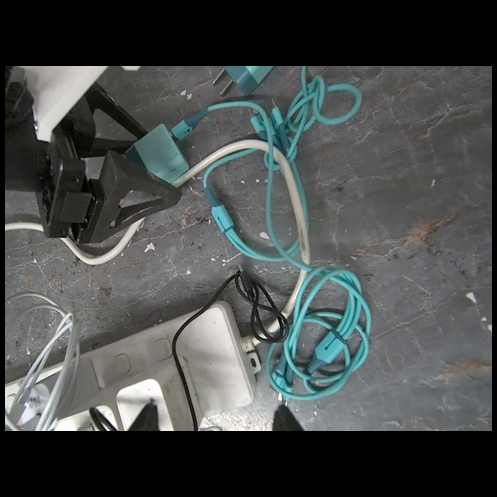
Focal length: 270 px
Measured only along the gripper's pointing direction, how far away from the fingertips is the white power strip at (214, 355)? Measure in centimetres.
10.1

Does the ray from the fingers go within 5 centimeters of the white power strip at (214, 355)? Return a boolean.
false

